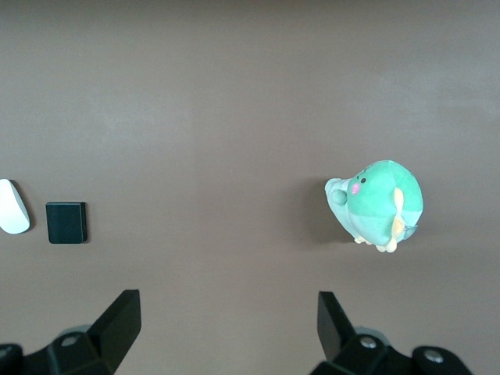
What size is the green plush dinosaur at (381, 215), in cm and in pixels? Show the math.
Physical size ≈ 12.4 cm
Edge pixels: (364, 169), (394, 250)
Apparent size = √((394 − 364)² + (250 − 169)²) = 86 px
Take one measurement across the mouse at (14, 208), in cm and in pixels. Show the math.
Physical size ≈ 9.8 cm
Edge pixels: (14, 187), (14, 233)
Apparent size = 233 − 187 = 46 px
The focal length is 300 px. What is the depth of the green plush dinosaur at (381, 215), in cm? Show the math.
Depth = focal length × physical size ÷ apparent size = 300 × 12.4 ÷ 86 = 43.3 cm
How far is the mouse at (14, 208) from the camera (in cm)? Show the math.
Depth = focal length × physical size ÷ apparent size = 300 × 9.8 ÷ 46 = 63.9 cm
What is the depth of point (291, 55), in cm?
56.9
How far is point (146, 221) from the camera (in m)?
0.614
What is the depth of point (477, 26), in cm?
55.1
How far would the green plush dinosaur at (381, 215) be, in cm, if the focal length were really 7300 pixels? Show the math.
Depth = focal length × physical size ÷ apparent size = 7300 × 12.4 ÷ 86 = 1052.6 cm
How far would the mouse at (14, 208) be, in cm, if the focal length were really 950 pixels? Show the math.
Depth = focal length × physical size ÷ apparent size = 950 × 9.8 ÷ 46 = 202.4 cm
